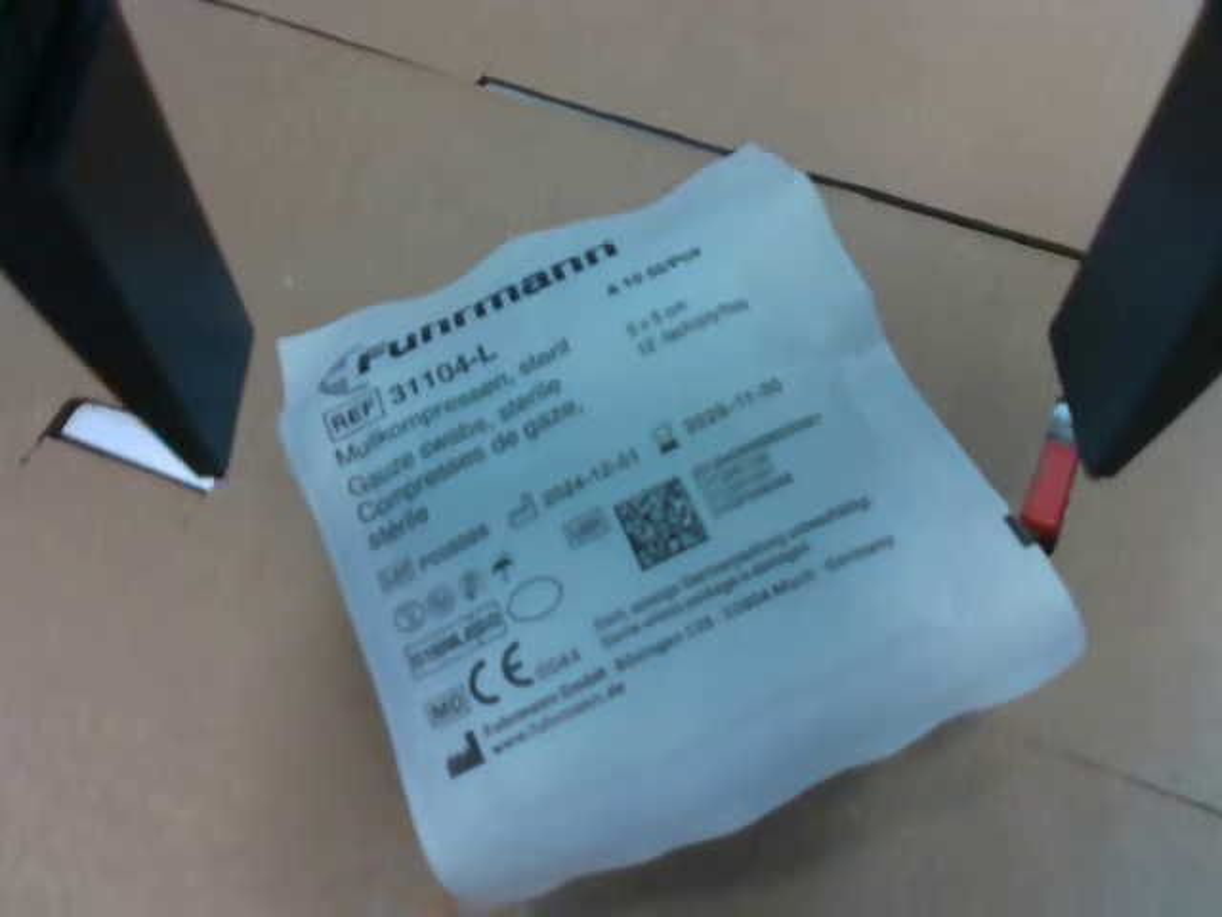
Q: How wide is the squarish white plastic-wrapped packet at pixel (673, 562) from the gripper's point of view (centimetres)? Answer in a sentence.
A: The squarish white plastic-wrapped packet at pixel (673, 562) measures 6.7 centimetres across.
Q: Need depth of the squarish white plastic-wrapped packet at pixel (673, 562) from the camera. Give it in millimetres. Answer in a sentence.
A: In camera coordinates, the squarish white plastic-wrapped packet at pixel (673, 562) has a depth of 124 millimetres.
